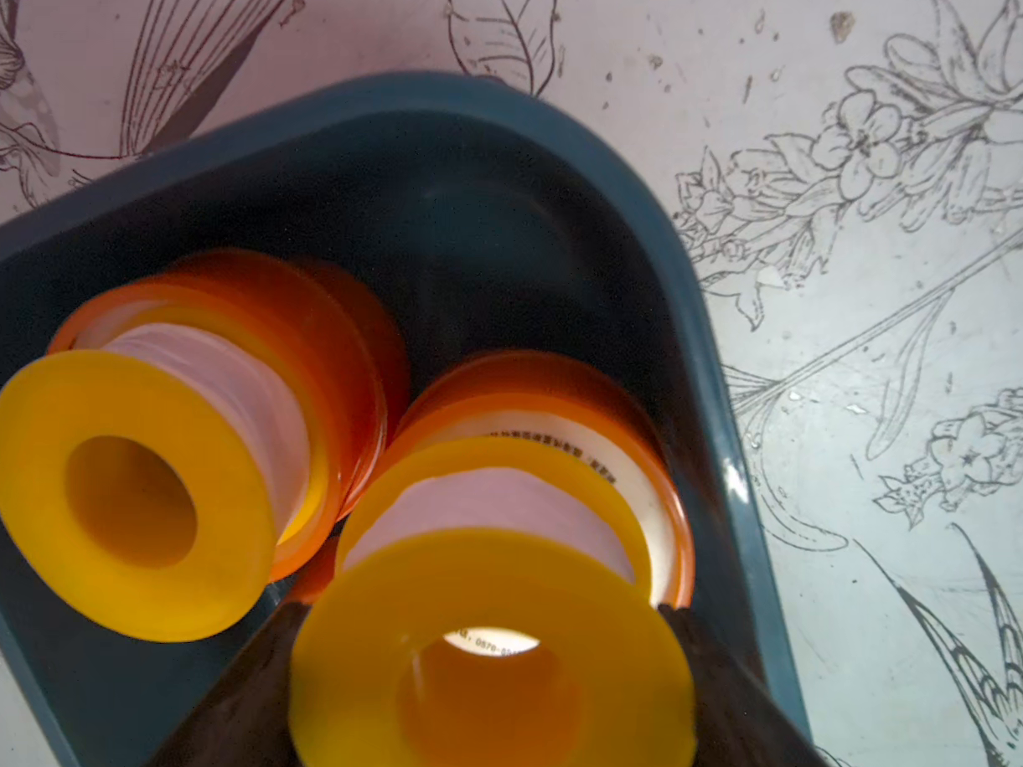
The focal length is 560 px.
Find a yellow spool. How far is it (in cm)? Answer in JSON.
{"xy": [126, 486], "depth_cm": 11.4}
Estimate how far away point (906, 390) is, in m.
0.153
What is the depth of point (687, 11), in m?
0.140
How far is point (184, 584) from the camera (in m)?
0.111
